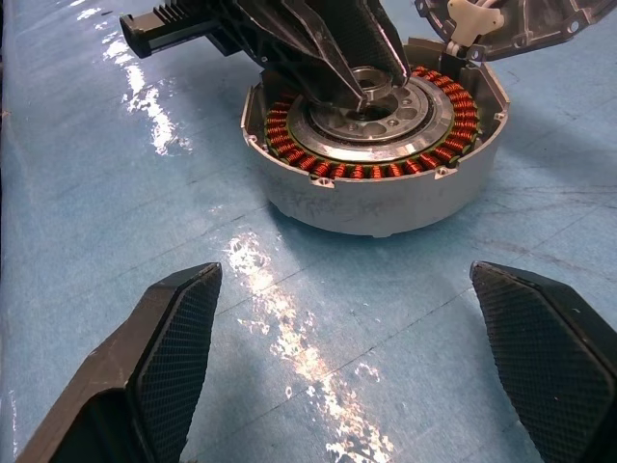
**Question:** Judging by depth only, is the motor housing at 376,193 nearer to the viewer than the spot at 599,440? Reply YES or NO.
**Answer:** NO

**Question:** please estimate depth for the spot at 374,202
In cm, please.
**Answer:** 11.7cm

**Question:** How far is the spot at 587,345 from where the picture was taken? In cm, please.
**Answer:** 6.2cm

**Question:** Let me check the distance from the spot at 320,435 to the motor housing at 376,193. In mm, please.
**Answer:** 70mm

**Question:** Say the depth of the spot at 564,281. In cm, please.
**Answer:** 12.3cm

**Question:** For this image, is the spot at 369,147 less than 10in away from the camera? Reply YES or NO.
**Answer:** YES

